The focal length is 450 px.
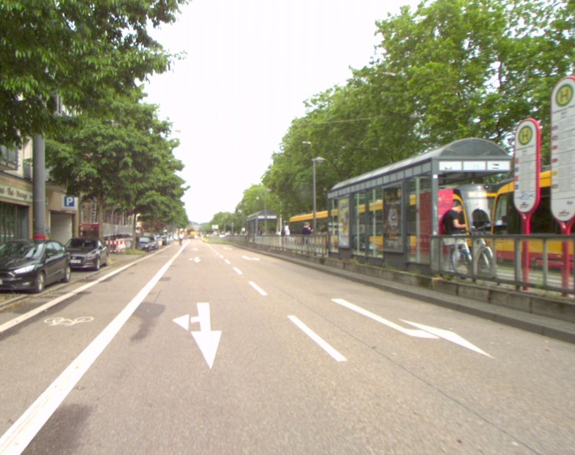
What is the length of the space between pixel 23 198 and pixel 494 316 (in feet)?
70.3

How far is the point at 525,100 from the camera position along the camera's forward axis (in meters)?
35.2

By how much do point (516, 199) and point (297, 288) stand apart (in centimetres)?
656

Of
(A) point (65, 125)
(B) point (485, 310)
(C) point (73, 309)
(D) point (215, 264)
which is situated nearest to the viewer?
(B) point (485, 310)

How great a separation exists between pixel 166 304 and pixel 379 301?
16.4 feet

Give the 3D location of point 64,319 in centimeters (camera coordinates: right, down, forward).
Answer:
(-463, 190, 863)

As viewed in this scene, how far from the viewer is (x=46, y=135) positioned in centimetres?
985

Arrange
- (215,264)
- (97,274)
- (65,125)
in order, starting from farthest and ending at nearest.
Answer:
(215,264) > (97,274) > (65,125)

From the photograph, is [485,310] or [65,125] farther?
[65,125]

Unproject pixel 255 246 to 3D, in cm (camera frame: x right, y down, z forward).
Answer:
(-324, 166, 4046)

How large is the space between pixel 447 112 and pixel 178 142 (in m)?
19.7

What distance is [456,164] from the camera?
11362 millimetres

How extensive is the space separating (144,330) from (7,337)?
2298 millimetres

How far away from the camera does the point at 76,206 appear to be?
2873cm

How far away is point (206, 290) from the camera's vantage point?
44.3 feet

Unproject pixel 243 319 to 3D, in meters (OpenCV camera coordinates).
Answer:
(-0.93, 1.79, 8.84)

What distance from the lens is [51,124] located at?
392 inches

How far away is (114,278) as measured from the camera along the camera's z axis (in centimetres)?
1646

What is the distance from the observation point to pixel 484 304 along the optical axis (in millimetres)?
9096

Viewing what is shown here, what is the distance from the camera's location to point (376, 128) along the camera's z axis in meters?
43.6

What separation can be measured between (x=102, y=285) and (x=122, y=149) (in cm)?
910

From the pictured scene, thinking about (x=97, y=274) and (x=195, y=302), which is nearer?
(x=195, y=302)

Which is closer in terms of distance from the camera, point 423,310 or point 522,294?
point 522,294
